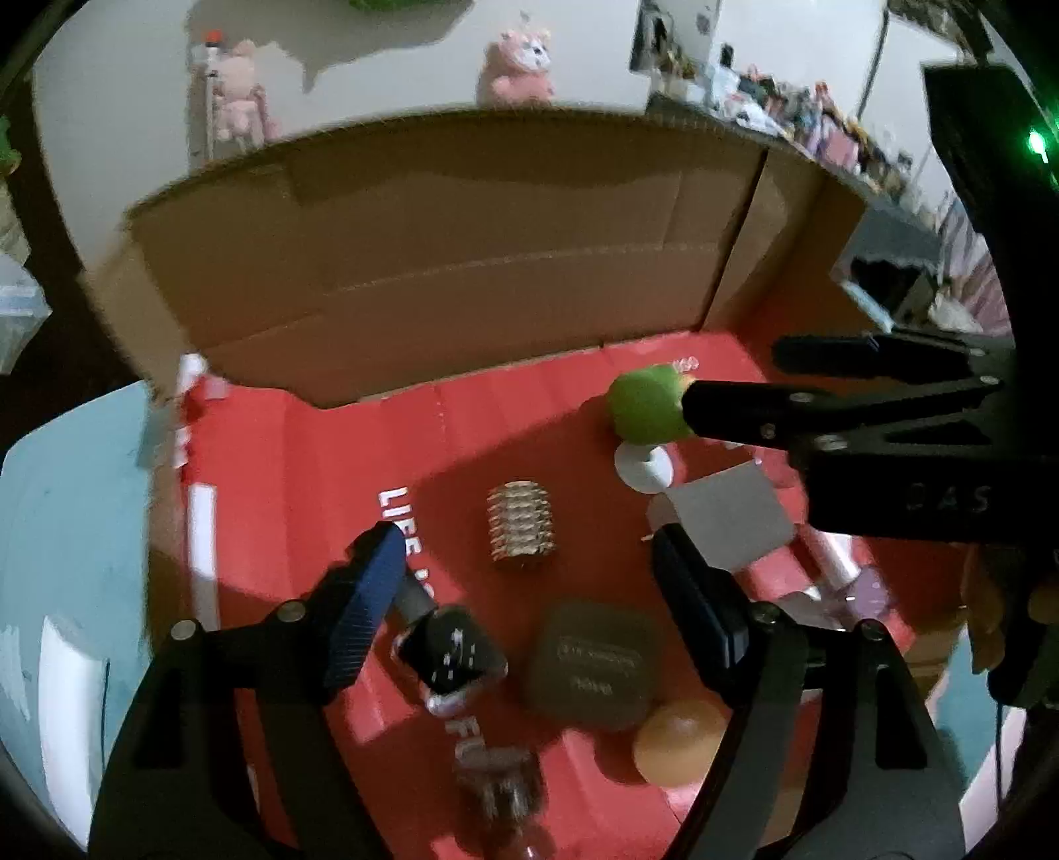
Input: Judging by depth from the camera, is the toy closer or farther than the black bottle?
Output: farther
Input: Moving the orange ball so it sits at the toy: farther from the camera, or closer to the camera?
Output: farther
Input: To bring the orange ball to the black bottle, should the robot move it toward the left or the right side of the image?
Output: left
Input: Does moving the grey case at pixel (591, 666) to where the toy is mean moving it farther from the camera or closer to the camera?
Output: farther
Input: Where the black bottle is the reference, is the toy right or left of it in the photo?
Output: right
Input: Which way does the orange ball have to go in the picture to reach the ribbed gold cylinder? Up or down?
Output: up
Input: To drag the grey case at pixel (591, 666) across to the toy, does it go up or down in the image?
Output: up
